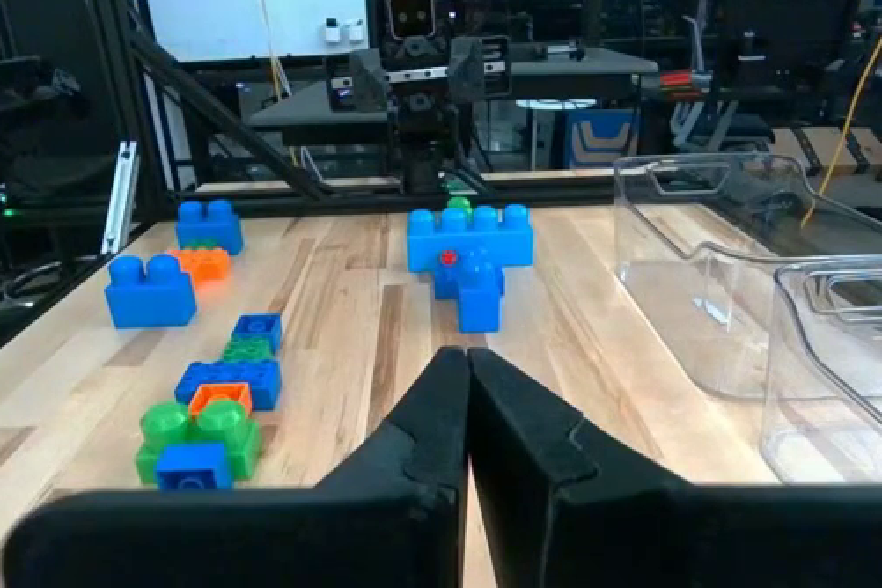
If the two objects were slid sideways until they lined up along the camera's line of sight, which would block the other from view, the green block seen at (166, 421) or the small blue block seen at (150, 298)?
The green block
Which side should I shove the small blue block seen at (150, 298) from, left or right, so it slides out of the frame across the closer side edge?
Right
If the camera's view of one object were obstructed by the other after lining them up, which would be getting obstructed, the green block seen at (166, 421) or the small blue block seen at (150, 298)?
The small blue block
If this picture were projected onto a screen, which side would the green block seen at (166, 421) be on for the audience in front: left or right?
Left
